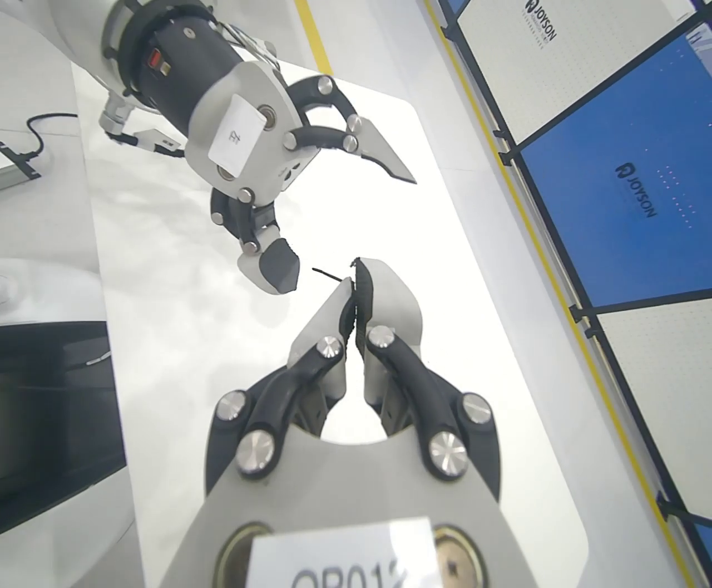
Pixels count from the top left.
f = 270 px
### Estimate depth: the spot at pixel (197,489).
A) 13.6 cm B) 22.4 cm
B

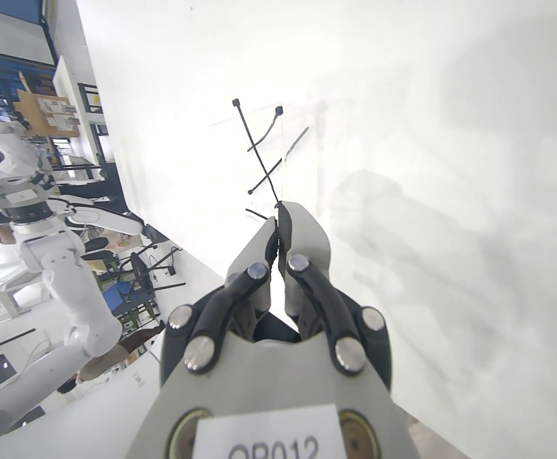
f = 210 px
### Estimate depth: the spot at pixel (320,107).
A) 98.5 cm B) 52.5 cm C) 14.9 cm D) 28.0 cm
C

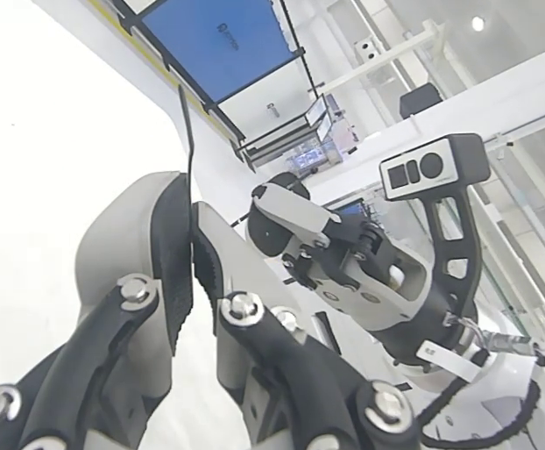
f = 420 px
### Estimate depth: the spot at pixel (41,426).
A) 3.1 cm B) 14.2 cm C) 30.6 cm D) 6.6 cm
D

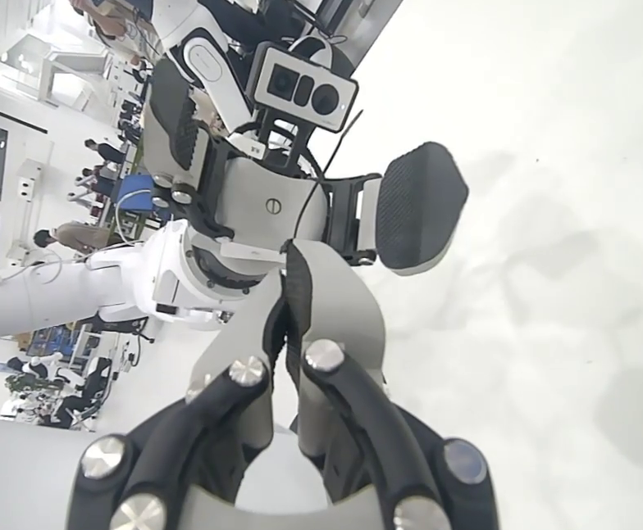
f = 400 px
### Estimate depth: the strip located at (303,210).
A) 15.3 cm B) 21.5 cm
B

